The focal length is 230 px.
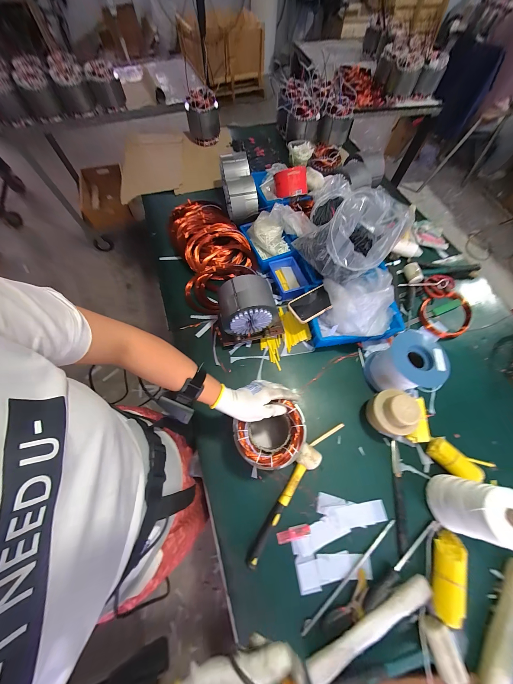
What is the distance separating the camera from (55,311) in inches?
10.13

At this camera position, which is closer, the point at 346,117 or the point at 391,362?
the point at 391,362

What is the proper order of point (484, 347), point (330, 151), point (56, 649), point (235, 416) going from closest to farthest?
point (56, 649), point (235, 416), point (484, 347), point (330, 151)

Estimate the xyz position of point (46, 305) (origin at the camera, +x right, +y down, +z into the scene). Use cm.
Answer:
(-23.4, -4.1, 25.3)

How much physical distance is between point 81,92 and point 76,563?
2015 millimetres

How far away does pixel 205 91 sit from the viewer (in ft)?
3.535

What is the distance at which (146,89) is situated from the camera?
135.1 centimetres

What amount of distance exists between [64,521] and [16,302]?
20.4 cm

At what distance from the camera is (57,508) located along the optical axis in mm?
189

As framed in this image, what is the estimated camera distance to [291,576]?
1.687 feet

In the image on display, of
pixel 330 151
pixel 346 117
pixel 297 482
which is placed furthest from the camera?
pixel 346 117

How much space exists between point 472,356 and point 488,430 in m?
0.231

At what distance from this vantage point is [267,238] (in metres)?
0.824

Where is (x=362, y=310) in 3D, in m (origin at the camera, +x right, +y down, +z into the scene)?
(0.286, -0.085, 0.615)

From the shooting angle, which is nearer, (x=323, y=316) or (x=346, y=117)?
(x=323, y=316)

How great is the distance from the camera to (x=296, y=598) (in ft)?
1.638

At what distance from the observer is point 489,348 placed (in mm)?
766

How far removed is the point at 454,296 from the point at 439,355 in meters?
0.423

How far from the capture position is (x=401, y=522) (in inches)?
21.85

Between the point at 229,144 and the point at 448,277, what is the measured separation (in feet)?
4.098

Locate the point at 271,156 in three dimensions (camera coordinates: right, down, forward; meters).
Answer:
(0.075, -0.949, 1.162)

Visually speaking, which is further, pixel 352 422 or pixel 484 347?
pixel 484 347

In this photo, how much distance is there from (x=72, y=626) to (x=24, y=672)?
1.22 inches
